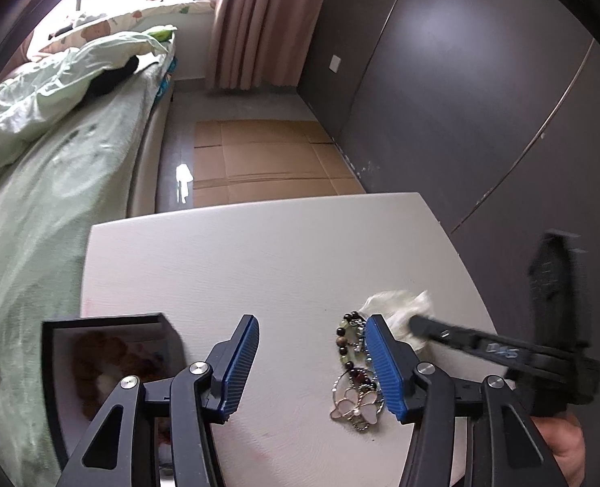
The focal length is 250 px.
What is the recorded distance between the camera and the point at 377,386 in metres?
0.18

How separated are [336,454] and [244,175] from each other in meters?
0.93

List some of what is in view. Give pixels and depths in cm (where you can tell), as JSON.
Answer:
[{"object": "dark wardrobe wall", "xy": [471, 96], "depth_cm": 47.6}, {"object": "beaded bracelet", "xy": [347, 344]}, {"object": "open black jewelry box", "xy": [107, 363]}, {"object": "silver flower pendant", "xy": [355, 407], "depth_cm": 16.4}]

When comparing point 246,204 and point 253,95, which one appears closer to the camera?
point 246,204

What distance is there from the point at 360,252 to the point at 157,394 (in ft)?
0.76

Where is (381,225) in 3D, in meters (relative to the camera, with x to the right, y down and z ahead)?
(0.098, -0.022, 0.289)

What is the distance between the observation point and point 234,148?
3.318 ft

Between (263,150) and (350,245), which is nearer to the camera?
(350,245)

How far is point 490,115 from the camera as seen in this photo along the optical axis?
44.0 cm

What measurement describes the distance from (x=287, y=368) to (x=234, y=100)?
152.6 centimetres

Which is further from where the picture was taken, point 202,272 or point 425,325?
point 202,272

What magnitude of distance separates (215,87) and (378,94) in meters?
1.00

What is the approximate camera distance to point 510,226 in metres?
0.46

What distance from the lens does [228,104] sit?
48.93 inches

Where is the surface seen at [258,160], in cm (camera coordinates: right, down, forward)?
(-17.6, -34.8, 99.6)

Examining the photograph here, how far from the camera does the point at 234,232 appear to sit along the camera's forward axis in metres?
0.24

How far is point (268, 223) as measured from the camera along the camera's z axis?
0.835 feet

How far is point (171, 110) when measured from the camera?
112.7cm
